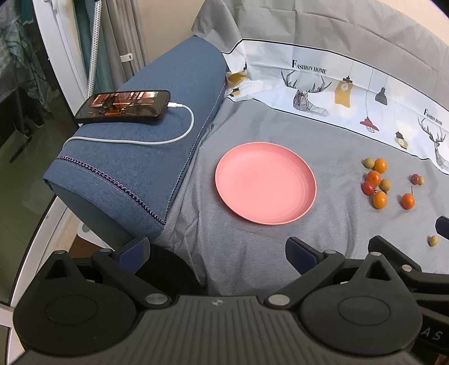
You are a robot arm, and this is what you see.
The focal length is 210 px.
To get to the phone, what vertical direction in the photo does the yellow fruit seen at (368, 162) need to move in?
up
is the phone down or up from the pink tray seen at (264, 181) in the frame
up
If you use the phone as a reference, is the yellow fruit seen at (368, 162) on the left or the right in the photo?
right
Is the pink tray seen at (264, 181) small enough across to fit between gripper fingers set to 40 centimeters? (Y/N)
Y
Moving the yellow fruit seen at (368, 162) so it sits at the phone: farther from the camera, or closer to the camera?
closer
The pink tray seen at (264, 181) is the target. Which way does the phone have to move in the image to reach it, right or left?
right
